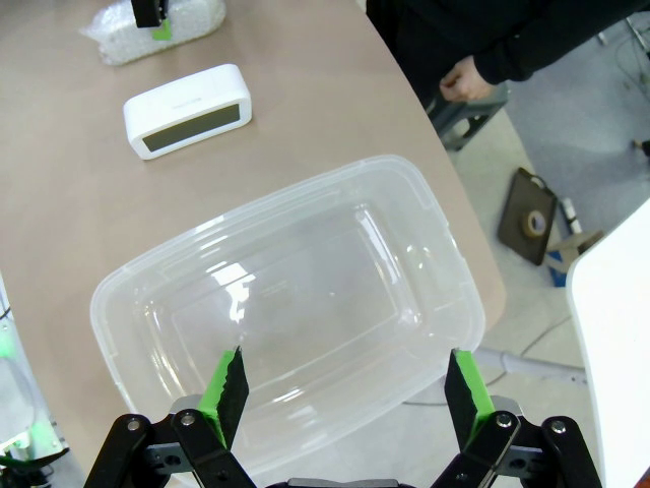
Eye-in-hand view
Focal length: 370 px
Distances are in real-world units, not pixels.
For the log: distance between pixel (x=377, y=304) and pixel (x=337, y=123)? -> I get 22.2 centimetres.
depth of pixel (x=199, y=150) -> The camera is 39.8 centimetres from pixel (x=199, y=150).
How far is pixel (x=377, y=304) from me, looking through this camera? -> I'd say 41.4 centimetres.
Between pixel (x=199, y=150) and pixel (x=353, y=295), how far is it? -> That's roughly 24.3 centimetres.
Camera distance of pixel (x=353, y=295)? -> 41.1 centimetres, roughly.
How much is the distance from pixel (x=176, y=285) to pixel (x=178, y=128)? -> Around 16.6 centimetres.
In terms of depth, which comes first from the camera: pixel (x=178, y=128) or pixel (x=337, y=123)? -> Pixel (x=178, y=128) is in front.
